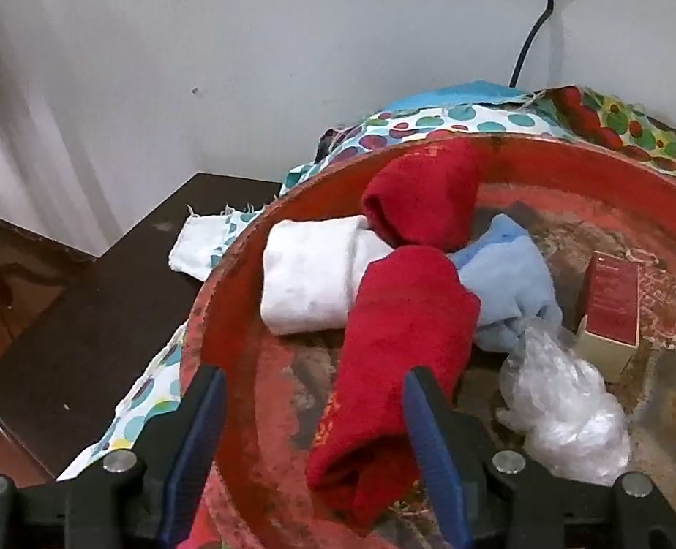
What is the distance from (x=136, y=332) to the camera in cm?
45.5

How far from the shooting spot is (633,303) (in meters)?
0.184

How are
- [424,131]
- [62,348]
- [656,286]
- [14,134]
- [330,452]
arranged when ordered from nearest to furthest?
[330,452] < [656,286] < [424,131] < [62,348] < [14,134]

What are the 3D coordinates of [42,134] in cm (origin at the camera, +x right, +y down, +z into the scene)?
(-73.3, -34.2, 90.3)

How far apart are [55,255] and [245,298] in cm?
140.2

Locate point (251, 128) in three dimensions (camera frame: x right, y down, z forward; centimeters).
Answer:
(-12.3, -20.9, 61.1)

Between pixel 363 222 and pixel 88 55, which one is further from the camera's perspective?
pixel 88 55

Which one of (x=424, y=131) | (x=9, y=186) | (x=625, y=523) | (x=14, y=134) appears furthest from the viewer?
(x=9, y=186)

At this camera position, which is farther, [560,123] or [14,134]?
[14,134]

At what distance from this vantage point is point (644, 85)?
1.126 feet

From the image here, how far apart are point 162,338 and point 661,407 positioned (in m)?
0.437

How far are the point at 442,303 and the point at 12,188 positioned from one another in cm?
158.5

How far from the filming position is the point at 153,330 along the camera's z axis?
1.490ft

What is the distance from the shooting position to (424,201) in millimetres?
233

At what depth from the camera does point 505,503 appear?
70 millimetres

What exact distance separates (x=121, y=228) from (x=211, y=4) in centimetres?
66.3

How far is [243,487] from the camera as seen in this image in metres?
0.167

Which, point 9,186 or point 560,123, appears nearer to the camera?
point 560,123

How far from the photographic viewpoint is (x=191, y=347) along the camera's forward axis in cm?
18.8

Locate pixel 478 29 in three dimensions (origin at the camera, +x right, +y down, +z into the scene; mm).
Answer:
(145, -244, 389)

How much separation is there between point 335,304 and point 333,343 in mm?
30

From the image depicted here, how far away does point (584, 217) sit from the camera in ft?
0.919

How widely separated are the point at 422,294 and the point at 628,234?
196 mm
